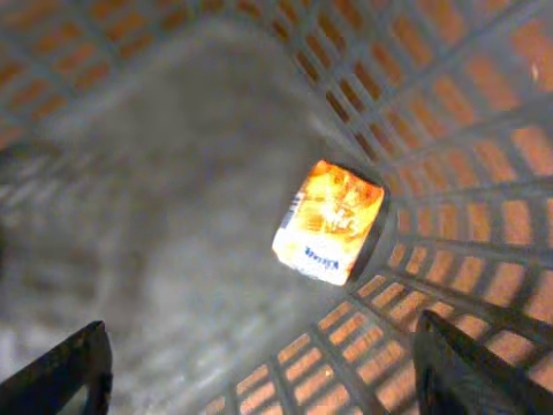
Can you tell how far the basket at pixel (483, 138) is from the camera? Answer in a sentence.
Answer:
Measured from the camera, the basket at pixel (483, 138) is 176 millimetres away.
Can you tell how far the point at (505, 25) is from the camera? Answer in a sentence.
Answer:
Measured from the camera, the point at (505, 25) is 133 millimetres away.
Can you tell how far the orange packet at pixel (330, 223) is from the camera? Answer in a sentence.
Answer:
Measured from the camera, the orange packet at pixel (330, 223) is 262 millimetres away.
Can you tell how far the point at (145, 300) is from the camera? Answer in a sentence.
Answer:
Measured from the camera, the point at (145, 300) is 272 millimetres away.
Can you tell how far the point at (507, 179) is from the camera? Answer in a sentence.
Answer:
Measured from the camera, the point at (507, 179) is 179 millimetres away.
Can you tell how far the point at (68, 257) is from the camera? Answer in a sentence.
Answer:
Measured from the camera, the point at (68, 257) is 267 millimetres away.
